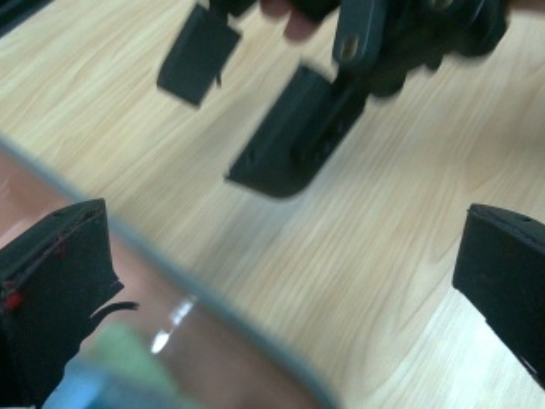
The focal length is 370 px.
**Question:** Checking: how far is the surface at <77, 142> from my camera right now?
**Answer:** 11.8 in

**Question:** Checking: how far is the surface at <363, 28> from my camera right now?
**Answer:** 4.2 in

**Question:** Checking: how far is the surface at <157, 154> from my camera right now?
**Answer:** 11.3 in

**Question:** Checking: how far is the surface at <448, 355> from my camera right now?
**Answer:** 8.0 in

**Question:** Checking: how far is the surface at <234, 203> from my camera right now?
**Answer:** 10.2 in

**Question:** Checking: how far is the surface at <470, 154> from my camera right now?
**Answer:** 10.5 in

